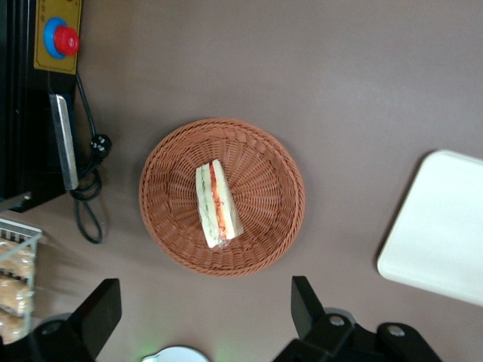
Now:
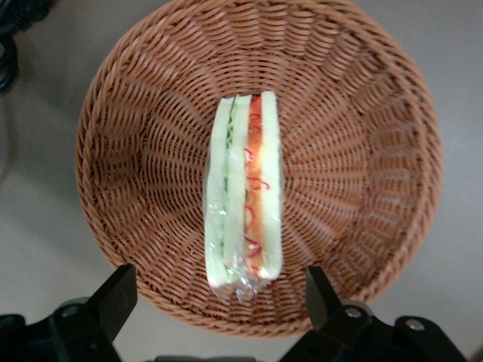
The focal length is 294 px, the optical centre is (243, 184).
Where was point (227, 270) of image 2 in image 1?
[214, 240]
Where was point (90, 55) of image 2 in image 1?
[131, 163]
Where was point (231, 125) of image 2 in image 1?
[203, 180]
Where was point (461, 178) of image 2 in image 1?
[325, 165]
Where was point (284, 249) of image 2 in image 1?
[252, 226]
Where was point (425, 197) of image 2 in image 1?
[297, 185]
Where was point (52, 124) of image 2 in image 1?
[122, 200]
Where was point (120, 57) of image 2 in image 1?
[149, 168]
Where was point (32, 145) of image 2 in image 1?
[116, 213]
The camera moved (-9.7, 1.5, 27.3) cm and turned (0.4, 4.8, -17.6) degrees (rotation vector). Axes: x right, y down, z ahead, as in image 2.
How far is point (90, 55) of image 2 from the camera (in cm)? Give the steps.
In image 1: (131, 163)
Lens distortion: small
Corrected for the turn = (131, 163) rotated by (-0.4, -4.8, 17.6) degrees = (114, 126)
Shift in y = 126 - 55 = 71 px
Pixels from centre = 126 - 184 = -58 px
Depth = (focal length * move down - pixels from centre * move ahead) / shift = (294 * 1.5 - (-58) * 27.3) / 71 = (441 - (-1583.4)) / 71 = 2024.4 / 71 = 28.5 cm
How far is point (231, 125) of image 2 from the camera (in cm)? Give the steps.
In image 1: (203, 180)
Lens distortion: small
Corrected for the turn = (203, 180) rotated by (-0.4, -4.8, 17.6) degrees = (181, 166)
Shift in x = 181 - 231 = -50 px
Pixels from centre = 181 - 243 = -62 px
Depth = (focal length * move right - pixels from centre * move ahead) / shift = (294 * (-9.7) - (-62) * 27.3) / (-50) = (-2851.8 - (-1692.6)) / (-50) = -1159.2 / (-50) = 23.2 cm
